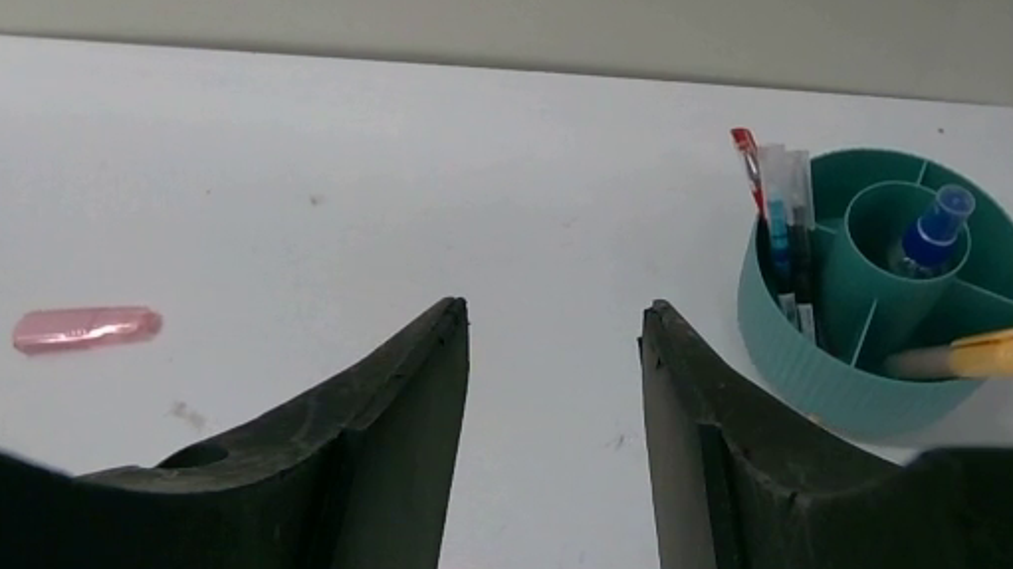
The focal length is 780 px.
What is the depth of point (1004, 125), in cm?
59.0
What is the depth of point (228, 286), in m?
0.520
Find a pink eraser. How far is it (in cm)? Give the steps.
Pixel: (70, 330)
Edges: (12, 335), (162, 318)
Apparent size = √((162 − 12)² + (335 − 318)²) = 151 px
Actual size ≈ 9.3 cm
Depth = focal length × actual size / apparent size = 780 × 9.3 / 151 = 48.0 cm
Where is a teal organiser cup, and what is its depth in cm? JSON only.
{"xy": [875, 312], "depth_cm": 40.2}
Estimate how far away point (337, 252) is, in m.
0.534
